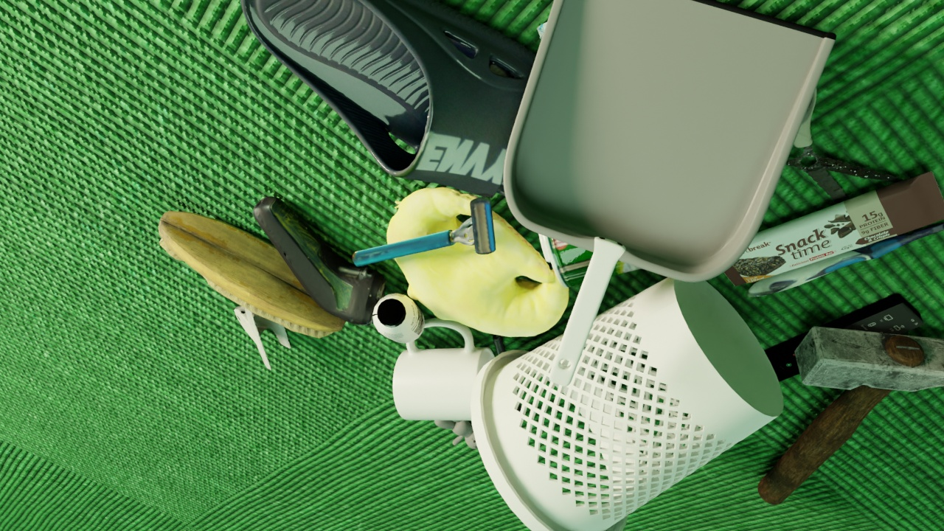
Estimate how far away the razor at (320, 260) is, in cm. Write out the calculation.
Edge pixels: (253, 211), (377, 302)
True size parallel to the image plane ≈ 14.2 cm
Size in pixels = √((377 − 253)² + (302 − 211)²) = 154 px
Focal length ≈ 680 px
Depth = focal length × true size ÷ size in pixels = 680 × 14.2 ÷ 154 = 62.7 cm
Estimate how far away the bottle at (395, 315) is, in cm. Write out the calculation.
Edge pixels: (372, 318), (424, 318)
True size parallel to the image plane ≈ 4.8 cm
Size in pixels = 424 − 372 = 52 px
Depth = focal length × true size ÷ size in pixels = 680 × 4.8 ÷ 52 = 62.8 cm
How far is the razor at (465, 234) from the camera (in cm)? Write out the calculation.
Edge pixels: (352, 254), (495, 241)
True size parallel to the image plane ≈ 11.3 cm
Size in pixels = √((495 − 352)² + (254 − 241)²) = 144 px
Depth = focal length × true size ÷ size in pixels = 680 × 11.3 ÷ 144 = 53.4 cm
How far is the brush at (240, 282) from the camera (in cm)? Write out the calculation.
Edge pixels: (160, 219), (343, 327)
True size parallel to the image plane ≈ 20.4 cm
Size in pixels = √((343 − 160)² + (327 − 219)²) = 212 px
Depth = focal length × true size ÷ size in pixels = 680 × 20.4 ÷ 212 = 65.4 cm
